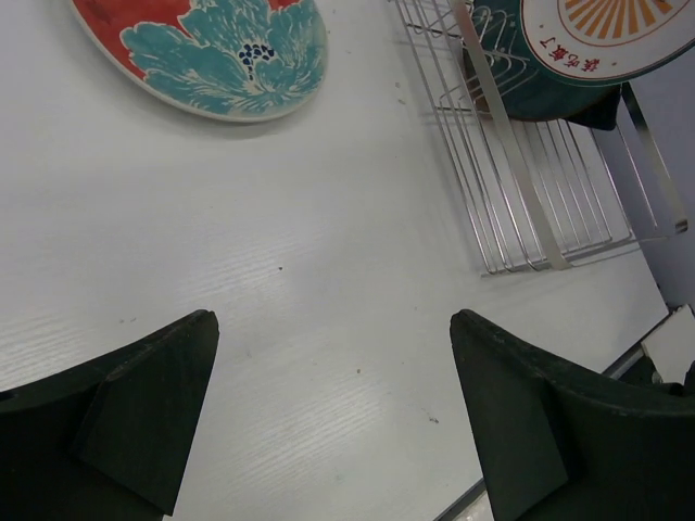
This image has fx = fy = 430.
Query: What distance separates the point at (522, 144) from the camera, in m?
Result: 0.586 metres
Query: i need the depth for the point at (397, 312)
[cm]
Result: 39.7 centimetres
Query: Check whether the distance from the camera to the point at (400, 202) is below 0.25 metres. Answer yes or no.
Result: no
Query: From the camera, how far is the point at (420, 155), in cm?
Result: 47.1 centimetres
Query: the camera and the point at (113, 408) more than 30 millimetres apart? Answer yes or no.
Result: yes
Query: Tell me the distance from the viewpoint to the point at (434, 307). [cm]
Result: 42.2 centimetres
